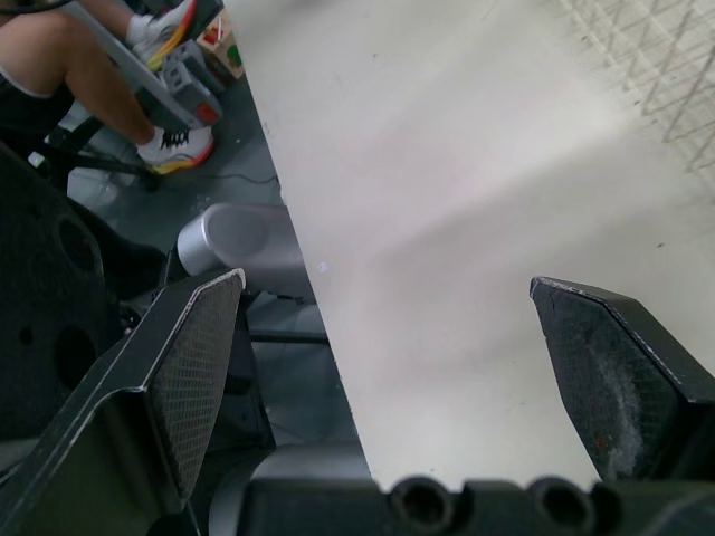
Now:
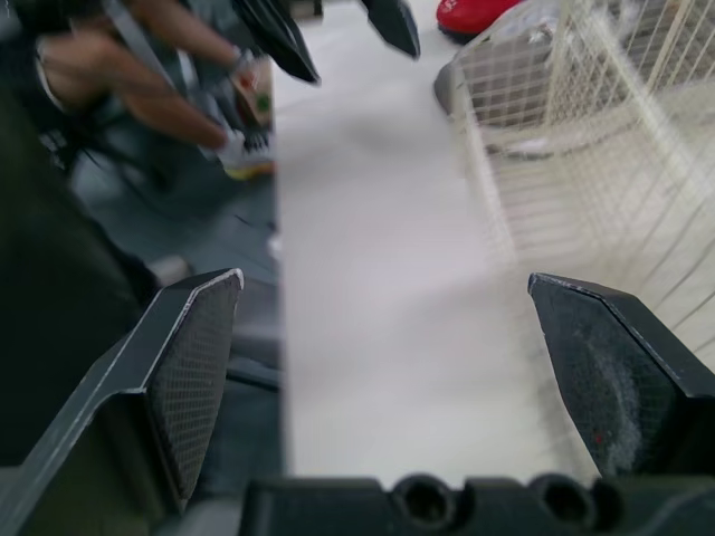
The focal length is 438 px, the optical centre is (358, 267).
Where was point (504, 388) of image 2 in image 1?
[625, 175]
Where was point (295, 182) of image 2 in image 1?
[252, 29]
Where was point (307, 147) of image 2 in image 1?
out of view
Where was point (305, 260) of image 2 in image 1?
[286, 113]
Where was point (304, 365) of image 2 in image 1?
[316, 241]
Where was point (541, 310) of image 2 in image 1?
on the gripper
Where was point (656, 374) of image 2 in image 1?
on the gripper
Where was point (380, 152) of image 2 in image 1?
out of view
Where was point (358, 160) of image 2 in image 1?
out of view
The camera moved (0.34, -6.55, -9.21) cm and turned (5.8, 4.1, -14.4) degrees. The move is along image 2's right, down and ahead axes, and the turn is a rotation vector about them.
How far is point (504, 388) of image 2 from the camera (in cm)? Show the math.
In image 1: (625, 175)
Lens distortion: small
Corrected for the turn = (625, 175) rotated by (-5.8, -4.1, 14.4) degrees = (590, 285)
Disparity in y = 285 − 388 = -103 px
Pixels from centre = 285 − 267 = 18 px
Depth = (focal length × move down − pixels from centre × move ahead) / disparity = (438 × (-6.55) − 18 × (-9.21)) / (-103) = (-2868.9 − (-165.78)) / (-103) = -2703.12 / (-103) = 26.2 cm
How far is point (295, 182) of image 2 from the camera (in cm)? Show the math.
In image 1: (252, 29)
Lens distortion: small
Corrected for the turn = (252, 29) rotated by (-5.8, -4.1, 14.4) degrees = (280, 59)
Disparity in y = 59 − 182 = -123 px
Pixels from centre = 59 − 267 = -208 px
Depth = (focal length × move down − pixels from centre × move ahead) / disparity = (438 × (-6.55) − (-208) × (-9.21)) / (-123) = (-2868.9 − 1915.68) / (-123) = -4784.58 / (-123) = 38.9 cm
